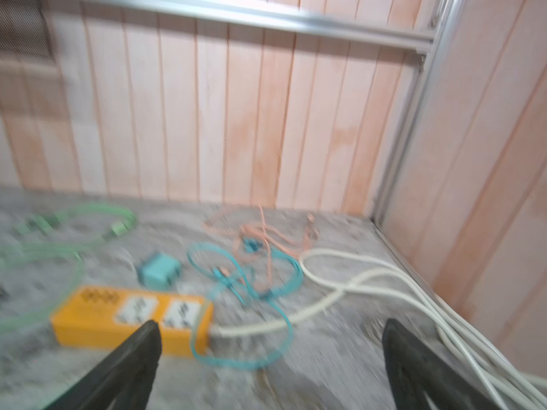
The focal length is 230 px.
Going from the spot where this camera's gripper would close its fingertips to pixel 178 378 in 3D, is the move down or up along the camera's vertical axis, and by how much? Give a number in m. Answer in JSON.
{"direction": "down", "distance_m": 0.120}

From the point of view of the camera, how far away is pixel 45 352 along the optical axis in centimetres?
25.0

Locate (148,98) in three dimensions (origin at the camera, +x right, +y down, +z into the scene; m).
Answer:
(-0.284, -0.225, 0.518)

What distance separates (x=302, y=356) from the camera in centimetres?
27.4

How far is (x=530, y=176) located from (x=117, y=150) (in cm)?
77.8

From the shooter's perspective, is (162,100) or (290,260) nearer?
(290,260)

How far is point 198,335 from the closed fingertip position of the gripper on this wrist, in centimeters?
19.5

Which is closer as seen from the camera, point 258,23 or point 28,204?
point 258,23

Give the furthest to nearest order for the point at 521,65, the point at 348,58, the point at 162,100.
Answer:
the point at 162,100
the point at 348,58
the point at 521,65

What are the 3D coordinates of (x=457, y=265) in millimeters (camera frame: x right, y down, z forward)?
(334, 103, 417)

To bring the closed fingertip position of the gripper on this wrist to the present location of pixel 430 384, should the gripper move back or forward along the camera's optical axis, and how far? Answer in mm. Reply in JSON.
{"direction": "back", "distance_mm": 27}

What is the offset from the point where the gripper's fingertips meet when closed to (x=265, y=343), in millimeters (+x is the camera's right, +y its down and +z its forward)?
(-11, 109, 186)

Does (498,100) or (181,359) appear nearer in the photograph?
(181,359)

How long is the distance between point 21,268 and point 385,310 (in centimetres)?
55.5

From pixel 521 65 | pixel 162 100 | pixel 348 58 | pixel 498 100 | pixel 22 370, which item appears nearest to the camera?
pixel 22 370

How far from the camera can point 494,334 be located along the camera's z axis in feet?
1.147

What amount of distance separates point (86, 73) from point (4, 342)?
48.7 cm

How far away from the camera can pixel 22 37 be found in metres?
0.438

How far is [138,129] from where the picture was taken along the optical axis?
0.540m

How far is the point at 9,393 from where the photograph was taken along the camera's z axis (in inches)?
8.47

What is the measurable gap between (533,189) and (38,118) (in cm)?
93.1

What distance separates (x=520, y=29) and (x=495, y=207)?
0.247 metres

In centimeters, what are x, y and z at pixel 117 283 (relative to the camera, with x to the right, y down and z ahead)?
(-23.4, 10.9, 34.4)

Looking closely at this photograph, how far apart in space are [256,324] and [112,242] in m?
0.314

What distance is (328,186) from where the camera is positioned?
58.9cm

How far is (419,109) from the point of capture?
1.678 ft

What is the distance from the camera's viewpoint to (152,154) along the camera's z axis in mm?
562
